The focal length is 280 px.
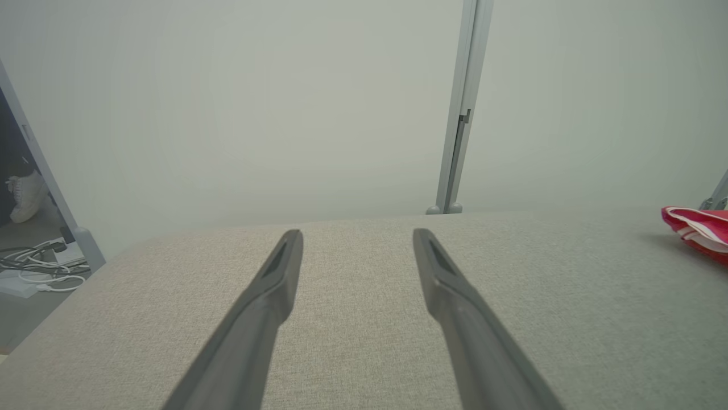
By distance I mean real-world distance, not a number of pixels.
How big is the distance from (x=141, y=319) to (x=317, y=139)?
0.495 meters

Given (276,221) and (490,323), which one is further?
(276,221)

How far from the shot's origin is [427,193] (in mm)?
771

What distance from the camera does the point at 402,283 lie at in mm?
314

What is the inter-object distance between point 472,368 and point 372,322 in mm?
219

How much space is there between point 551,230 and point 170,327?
20.46 inches

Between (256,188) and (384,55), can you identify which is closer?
(384,55)

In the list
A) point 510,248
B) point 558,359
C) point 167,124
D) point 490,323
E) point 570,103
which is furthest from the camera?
point 570,103

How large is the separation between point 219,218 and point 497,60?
0.790 meters

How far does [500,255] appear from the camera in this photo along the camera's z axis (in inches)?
14.23

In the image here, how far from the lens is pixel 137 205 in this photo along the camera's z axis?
665mm

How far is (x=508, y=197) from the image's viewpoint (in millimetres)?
818

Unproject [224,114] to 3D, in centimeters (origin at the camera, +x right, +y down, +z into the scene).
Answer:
(-31.2, -22.4, 60.5)

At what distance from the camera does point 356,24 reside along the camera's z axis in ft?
1.861

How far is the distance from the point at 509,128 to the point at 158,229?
951 mm

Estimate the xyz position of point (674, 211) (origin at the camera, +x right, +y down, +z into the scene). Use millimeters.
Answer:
(449, -5, 381)

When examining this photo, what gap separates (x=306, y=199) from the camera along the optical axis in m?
0.724

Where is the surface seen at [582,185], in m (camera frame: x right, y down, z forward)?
(0.662, -0.092, 0.830)

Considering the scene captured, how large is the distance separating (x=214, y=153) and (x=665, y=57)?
1.176 metres

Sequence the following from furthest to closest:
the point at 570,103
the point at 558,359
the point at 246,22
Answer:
the point at 570,103 → the point at 246,22 → the point at 558,359

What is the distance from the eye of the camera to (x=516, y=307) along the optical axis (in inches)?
11.11

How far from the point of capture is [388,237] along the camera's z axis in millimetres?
406

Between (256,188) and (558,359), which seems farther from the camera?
(256,188)
